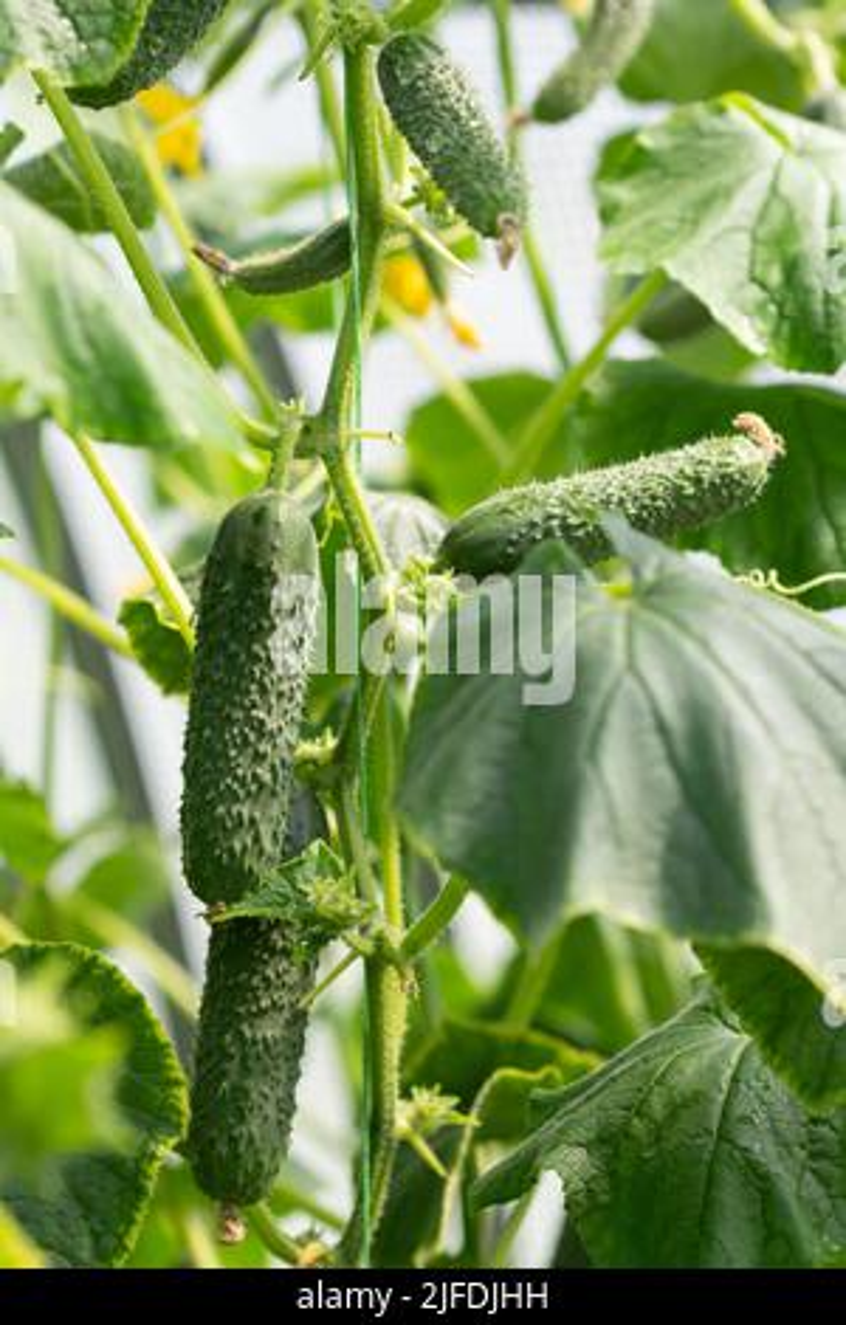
Measure how far the small young cucumber located at <246, 694> and point <638, 672> are from each other. Report lengths in cm. Leave out the unit.
12.0

What's the z-distance of the small young cucumber located at <246, 694> from the camera? Report lengths in cm. Leave out the unit.
104.5

Looking at this photo, what's the depth of point <638, 827>? Report lengths in cm. Leave out the unit.
94.9

